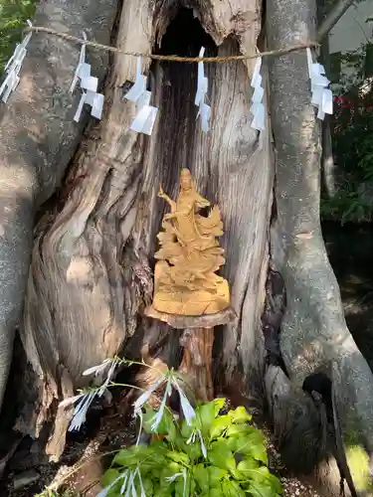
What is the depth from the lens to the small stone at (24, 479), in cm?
187.4
